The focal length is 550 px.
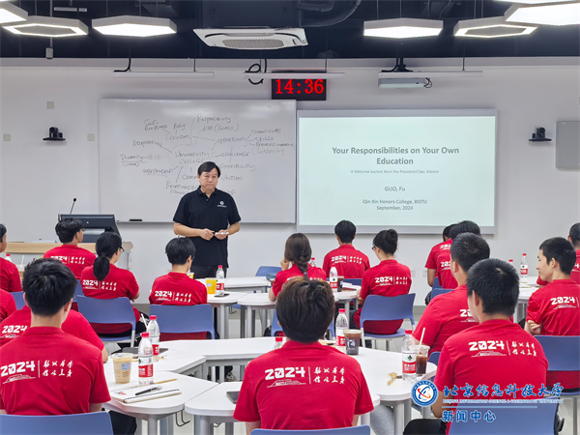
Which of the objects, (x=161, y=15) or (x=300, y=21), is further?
(x=161, y=15)

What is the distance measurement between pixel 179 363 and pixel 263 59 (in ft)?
16.9

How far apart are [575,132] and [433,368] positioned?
550 cm

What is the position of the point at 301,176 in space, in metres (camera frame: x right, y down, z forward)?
(0.14, -0.53, 7.10)

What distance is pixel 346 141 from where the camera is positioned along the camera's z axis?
7.07 m

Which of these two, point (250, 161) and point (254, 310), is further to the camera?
point (250, 161)

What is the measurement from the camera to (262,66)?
7.09 meters

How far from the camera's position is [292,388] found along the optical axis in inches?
67.7

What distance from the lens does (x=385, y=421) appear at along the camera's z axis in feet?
9.83

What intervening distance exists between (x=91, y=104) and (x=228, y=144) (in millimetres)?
1899

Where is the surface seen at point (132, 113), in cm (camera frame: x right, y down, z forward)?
(-204, -135, 712)

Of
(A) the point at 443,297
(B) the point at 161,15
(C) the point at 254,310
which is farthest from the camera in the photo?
(B) the point at 161,15

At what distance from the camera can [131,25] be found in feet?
15.7

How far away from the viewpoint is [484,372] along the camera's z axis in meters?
1.92

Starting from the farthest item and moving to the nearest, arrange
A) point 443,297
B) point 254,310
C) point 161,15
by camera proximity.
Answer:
point 161,15, point 254,310, point 443,297

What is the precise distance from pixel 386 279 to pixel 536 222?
360 cm

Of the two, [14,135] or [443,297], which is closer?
[443,297]

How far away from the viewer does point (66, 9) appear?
21.2ft

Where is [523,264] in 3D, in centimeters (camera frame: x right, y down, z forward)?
(249, 50, 583)

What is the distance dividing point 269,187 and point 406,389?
499 cm

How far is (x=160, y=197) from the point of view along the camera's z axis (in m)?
7.13

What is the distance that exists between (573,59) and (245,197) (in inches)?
177

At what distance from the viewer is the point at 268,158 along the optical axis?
23.3 feet
